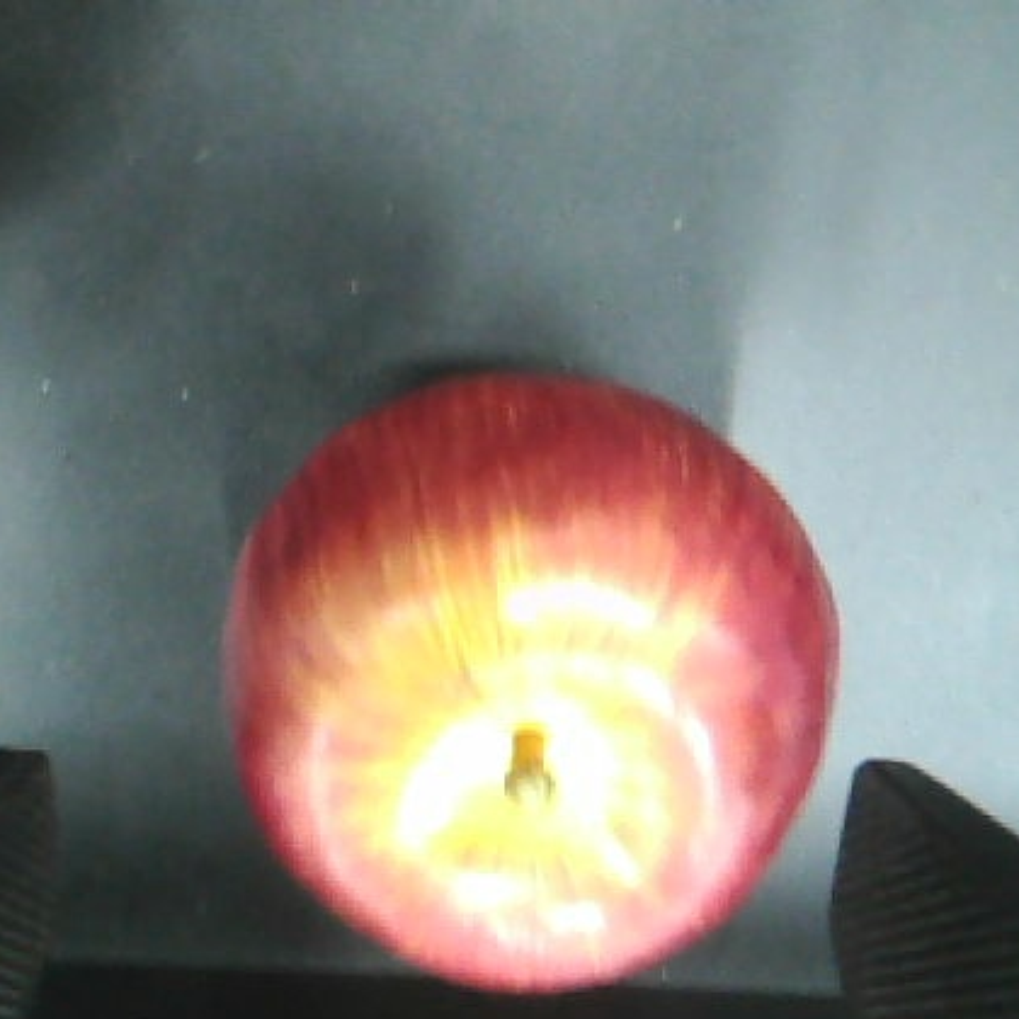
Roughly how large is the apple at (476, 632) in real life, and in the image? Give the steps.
Physical size ≈ 7.4 cm
Opposite edges: (294, 480), (762, 870)
Apparent size = √((762 - 294)² + (870 - 480)²) = 609 px
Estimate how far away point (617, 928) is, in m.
0.145
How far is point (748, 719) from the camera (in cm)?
13.4
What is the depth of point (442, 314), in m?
0.188
